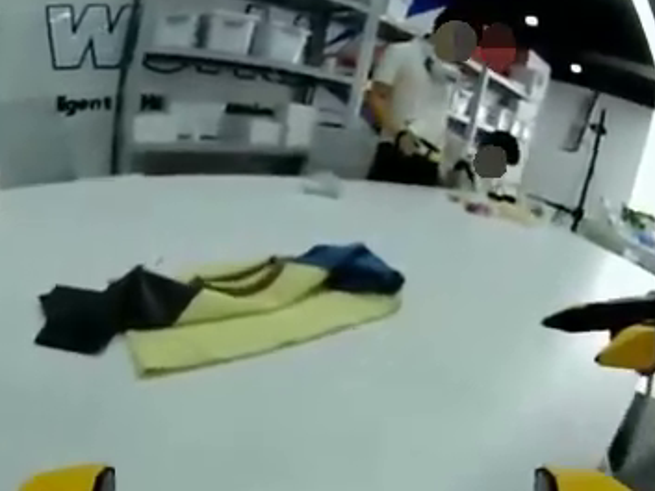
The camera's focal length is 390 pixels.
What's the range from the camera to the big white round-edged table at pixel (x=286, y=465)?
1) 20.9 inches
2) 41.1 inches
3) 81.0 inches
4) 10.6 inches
4)
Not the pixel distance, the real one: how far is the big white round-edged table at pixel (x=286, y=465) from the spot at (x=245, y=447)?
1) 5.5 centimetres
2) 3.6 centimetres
2)
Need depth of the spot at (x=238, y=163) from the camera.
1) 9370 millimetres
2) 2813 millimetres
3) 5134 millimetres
2)
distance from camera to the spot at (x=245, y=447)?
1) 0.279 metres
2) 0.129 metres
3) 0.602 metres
1)
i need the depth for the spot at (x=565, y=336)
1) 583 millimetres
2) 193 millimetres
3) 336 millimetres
1)
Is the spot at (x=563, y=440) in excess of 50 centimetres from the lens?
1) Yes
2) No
2)
